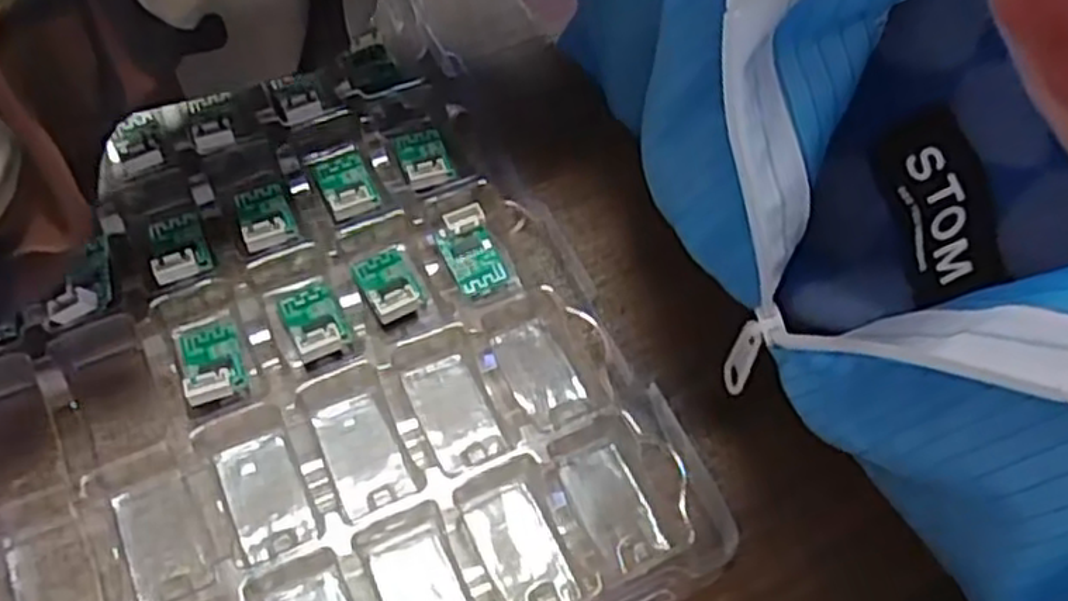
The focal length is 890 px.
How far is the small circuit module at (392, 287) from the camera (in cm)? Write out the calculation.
Opposite edges: (374, 253), (406, 320)
Actual size ≈ 2.4 cm
Apparent size = √((406 − 374)² + (320 − 253)²) = 74 px
Depth = focal length × actual size ÷ apparent size = 890 × 2.4 ÷ 74 = 28.9 cm
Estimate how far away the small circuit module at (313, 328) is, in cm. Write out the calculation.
Opposite edges: (297, 285), (330, 358)
Actual size ≈ 2.5 cm
Apparent size = √((330 − 297)² + (358 − 285)²) = 80 px
Depth = focal length × actual size ÷ apparent size = 890 × 2.5 ÷ 80 = 27.8 cm
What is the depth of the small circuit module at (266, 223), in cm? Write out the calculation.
Opposite edges: (253, 186), (276, 251)
Actual size ≈ 2.3 cm
Apparent size = √((276 − 253)² + (251 − 186)²) = 69 px
Depth = focal length × actual size ÷ apparent size = 890 × 2.3 ÷ 69 = 29.7 cm
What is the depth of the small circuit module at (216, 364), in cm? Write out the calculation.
Opposite edges: (199, 323), (221, 403)
Actual size ≈ 2.5 cm
Apparent size = √((221 − 199)² + (403 − 323)²) = 83 px
Depth = focal length × actual size ÷ apparent size = 890 × 2.5 ÷ 83 = 26.8 cm
